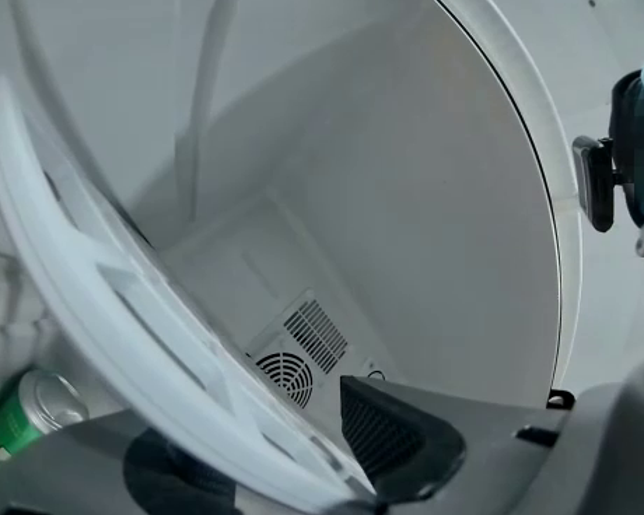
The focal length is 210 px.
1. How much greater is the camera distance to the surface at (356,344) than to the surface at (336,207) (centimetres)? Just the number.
7.1
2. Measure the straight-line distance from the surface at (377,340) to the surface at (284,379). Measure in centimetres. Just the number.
13.9
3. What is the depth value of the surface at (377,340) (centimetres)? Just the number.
27.2
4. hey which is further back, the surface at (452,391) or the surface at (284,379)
surface at (452,391)
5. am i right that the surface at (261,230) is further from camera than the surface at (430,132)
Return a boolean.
true
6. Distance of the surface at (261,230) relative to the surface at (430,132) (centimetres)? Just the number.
16.8
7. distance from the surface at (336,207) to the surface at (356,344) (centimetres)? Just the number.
17.3
